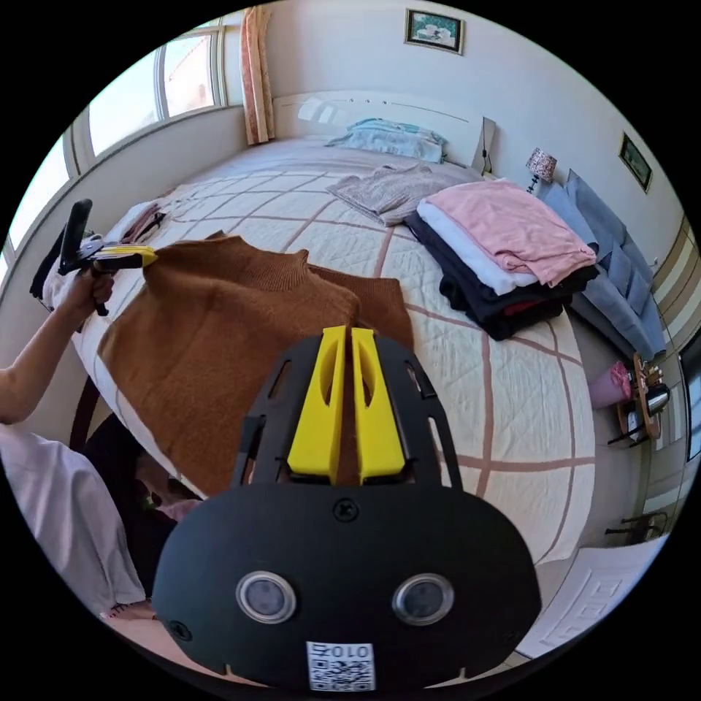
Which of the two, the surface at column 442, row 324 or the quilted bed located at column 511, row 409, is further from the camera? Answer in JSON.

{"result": "surface at column 442, row 324"}

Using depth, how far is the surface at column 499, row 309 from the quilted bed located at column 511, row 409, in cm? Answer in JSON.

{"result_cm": 14.0}

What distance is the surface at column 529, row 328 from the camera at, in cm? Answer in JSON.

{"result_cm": 28.9}

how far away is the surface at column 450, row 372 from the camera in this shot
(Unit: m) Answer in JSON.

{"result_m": 0.253}

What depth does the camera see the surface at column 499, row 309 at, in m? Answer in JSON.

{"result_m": 0.243}

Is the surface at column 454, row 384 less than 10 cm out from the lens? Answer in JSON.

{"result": false}

